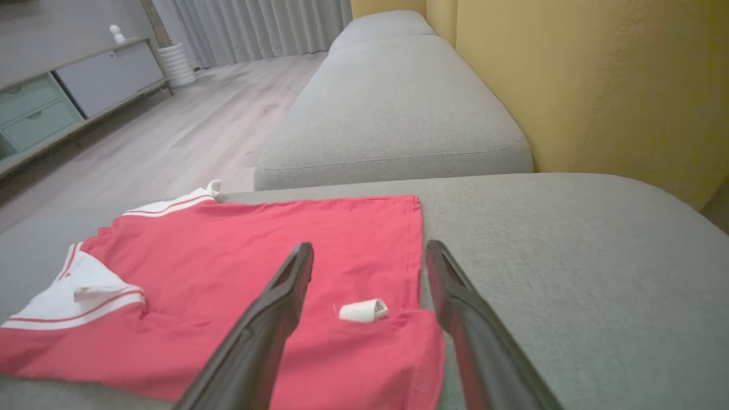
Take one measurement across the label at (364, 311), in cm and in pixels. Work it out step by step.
Actual size ≈ 3.6 cm
Edges: (339, 317), (387, 307)
Size in the image = √((387 - 339)² + (317 - 307)²) = 49 px
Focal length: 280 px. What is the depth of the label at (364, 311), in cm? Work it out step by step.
Distance from the camera = focal length × actual size / size in the image = 280 × 3.6 / 49 = 20.6 cm
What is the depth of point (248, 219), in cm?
34.7
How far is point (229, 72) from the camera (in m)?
3.005
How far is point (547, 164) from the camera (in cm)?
51.1
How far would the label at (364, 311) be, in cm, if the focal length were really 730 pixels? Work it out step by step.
Distance from the camera = focal length × actual size / size in the image = 730 × 3.6 / 49 = 53.6 cm
